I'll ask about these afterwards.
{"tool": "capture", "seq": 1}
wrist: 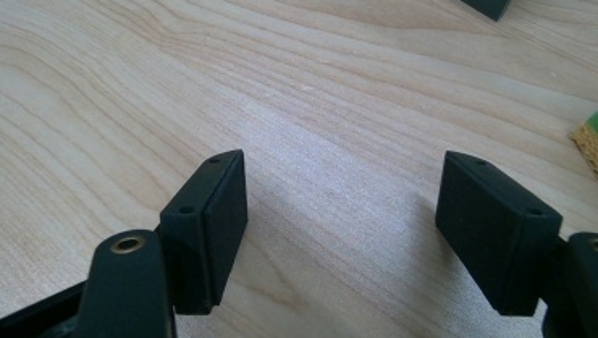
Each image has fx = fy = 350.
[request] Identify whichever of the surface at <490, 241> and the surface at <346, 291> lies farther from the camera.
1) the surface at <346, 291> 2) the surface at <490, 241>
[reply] 1
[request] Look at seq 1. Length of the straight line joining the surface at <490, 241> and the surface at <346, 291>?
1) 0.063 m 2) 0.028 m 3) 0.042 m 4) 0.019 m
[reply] 3
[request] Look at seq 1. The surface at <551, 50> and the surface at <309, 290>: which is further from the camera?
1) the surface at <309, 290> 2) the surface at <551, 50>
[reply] 2
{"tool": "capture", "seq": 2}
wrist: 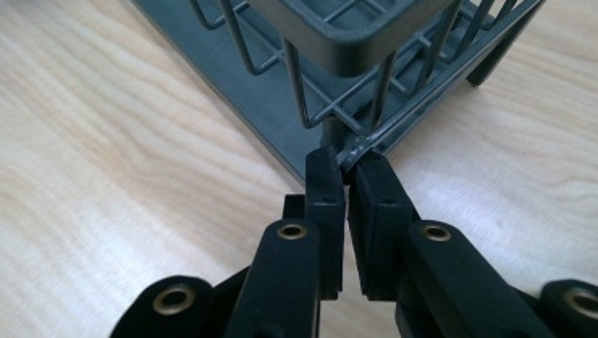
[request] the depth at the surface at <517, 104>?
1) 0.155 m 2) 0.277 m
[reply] 1
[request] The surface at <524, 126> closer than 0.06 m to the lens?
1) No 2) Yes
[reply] 1
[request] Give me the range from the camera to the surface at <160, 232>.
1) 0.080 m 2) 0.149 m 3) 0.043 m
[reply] 2
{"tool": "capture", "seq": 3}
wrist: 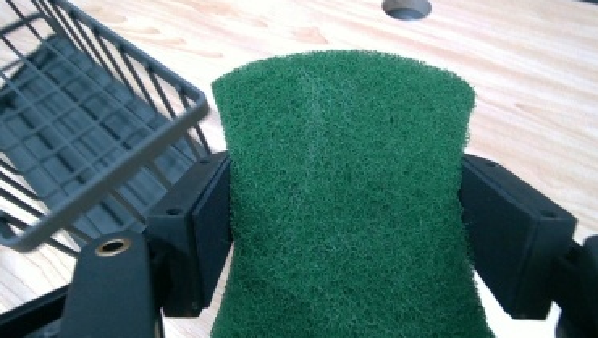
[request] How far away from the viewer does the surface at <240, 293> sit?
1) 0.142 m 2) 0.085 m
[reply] 2
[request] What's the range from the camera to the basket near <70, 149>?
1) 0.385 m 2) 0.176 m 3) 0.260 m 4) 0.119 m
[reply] 3
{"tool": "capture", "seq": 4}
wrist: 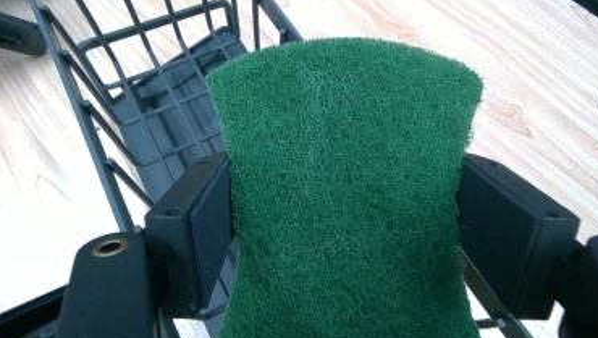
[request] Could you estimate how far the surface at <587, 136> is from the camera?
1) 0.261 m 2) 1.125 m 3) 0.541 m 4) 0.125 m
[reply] 1
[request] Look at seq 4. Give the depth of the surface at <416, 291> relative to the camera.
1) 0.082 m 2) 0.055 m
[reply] 1
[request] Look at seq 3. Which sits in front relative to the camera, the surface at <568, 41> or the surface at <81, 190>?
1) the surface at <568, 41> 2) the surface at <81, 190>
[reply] 2
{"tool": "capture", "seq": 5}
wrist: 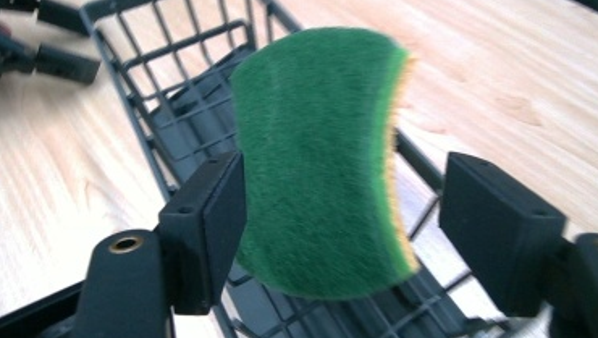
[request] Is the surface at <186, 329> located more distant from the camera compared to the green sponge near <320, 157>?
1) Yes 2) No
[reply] 1
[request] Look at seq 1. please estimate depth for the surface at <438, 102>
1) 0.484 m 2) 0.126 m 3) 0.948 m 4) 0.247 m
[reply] 2
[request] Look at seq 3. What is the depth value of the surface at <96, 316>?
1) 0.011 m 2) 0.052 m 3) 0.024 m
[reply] 2
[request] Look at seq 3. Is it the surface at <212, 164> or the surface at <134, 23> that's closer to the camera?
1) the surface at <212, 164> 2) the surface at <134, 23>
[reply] 1
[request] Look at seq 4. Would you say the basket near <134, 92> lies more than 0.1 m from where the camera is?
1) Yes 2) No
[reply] 1
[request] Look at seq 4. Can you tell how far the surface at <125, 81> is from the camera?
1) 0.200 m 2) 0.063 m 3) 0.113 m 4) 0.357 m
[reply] 1
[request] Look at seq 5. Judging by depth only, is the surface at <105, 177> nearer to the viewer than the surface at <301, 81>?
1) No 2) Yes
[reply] 1
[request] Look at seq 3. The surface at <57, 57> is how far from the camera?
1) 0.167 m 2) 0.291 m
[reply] 2
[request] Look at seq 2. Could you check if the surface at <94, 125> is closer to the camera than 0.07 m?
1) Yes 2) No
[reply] 2
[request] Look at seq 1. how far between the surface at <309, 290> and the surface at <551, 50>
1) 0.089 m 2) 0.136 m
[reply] 2
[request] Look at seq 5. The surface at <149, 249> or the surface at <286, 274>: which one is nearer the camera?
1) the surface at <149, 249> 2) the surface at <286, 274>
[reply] 1
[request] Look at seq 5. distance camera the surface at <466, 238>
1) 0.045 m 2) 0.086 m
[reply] 2
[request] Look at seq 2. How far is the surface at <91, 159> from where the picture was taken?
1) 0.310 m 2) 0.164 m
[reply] 2
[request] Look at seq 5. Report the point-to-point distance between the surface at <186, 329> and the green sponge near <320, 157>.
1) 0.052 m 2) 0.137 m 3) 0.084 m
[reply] 2
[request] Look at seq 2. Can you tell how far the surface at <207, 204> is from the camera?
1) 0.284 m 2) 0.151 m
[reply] 2
